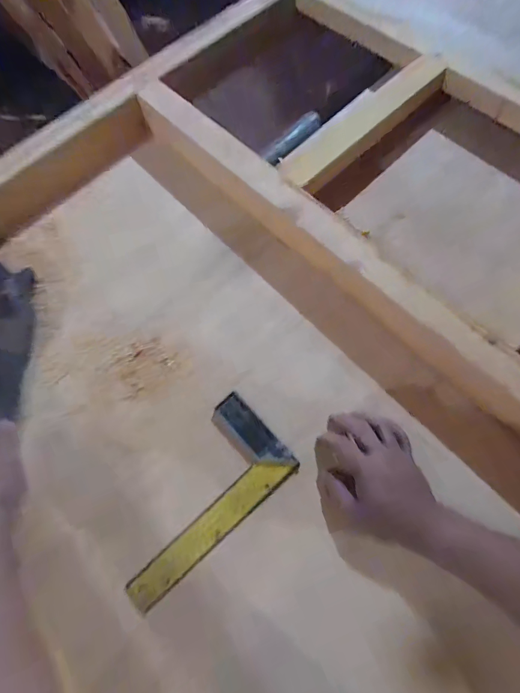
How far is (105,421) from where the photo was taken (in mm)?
523

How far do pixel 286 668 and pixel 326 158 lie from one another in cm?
66.1

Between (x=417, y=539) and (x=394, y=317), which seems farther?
(x=394, y=317)

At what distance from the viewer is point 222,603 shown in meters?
0.435

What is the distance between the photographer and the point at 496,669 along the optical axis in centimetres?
34.4

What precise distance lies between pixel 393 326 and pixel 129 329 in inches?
15.16

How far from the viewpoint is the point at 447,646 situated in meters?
0.369

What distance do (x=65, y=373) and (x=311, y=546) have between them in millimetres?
409

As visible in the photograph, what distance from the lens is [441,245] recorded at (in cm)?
55.9

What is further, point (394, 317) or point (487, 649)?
point (394, 317)

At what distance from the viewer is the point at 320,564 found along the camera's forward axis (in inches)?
17.23

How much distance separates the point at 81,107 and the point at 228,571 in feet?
2.400

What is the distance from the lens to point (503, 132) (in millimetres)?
576

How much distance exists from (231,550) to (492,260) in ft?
1.679

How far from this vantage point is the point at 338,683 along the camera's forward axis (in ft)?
1.285

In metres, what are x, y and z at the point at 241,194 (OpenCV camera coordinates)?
(-0.028, -0.230, 0.576)

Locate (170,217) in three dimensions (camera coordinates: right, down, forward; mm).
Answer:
(-146, -211, 620)

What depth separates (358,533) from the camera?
43.0 cm

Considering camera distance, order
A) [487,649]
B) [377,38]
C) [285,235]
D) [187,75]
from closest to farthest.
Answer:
[487,649] → [285,235] → [377,38] → [187,75]

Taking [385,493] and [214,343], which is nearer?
[385,493]

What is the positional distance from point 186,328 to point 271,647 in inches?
15.77

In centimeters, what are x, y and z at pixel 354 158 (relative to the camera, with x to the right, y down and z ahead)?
(14.9, -29.6, 59.7)

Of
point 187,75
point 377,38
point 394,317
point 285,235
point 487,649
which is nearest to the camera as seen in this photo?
point 487,649
